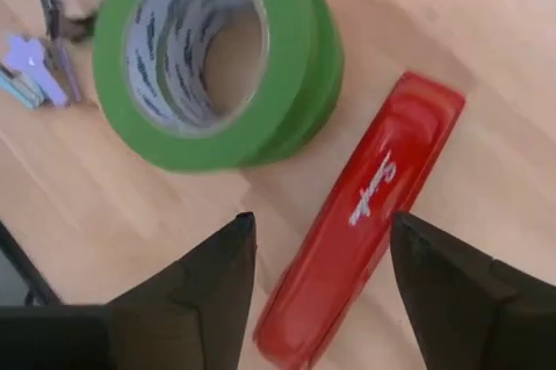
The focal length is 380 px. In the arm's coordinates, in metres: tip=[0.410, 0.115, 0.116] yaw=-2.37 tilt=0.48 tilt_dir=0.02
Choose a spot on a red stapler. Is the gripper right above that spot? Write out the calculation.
Red stapler: pixel (369, 203)
Where the gripper would land: (366, 200)
Offset right in the picture ≈ 0.001 m
Offset up in the picture ≈ 0.000 m
Picture right, in the arm's axes = (cos(yaw), sin(yaw)) = (cos(-2.37), sin(-2.37)) = (-0.717, -0.697)
Picture up, in the arm's axes = (-sin(yaw), cos(yaw)) = (0.697, -0.717)
Move = offset right × picture right + offset up × picture up = 0.001 × (-0.717, -0.697) + 0.000 × (0.697, -0.717) = (-0.001, -0.001) m
Goal = tip + move = (0.410, 0.115) + (-0.001, -0.001) = (0.409, 0.114) m
Length of the move = √((-0.001)² + (-0.001)²) = 0.001 m
Lined up (within 0.02 m)? 0.001 < 0.02, so yes
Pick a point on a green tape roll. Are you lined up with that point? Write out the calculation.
Green tape roll: pixel (212, 63)
Where the gripper would land: (366, 200)
Offset right in the picture ≈ -0.114 m
Offset up in the picture ≈ 0.082 m
Picture right, in the arm's axes = (cos(yaw), sin(yaw)) = (cos(-2.37), sin(-2.37)) = (-0.717, -0.697)
Picture up, in the arm's axes = (-sin(yaw), cos(yaw)) = (0.697, -0.717)
Move = offset right × picture right + offset up × picture up = -0.114 × (-0.717, -0.697) + 0.082 × (0.697, -0.717) = (0.139, 0.021) m
Goal = tip + move = (0.410, 0.115) + (0.139, 0.021) = (0.549, 0.136) m
Length of the move = √(0.139² + 0.021²) = 0.141 m
Lined up (within 0.02 m)? 0.141 ≥ 0.02, so no
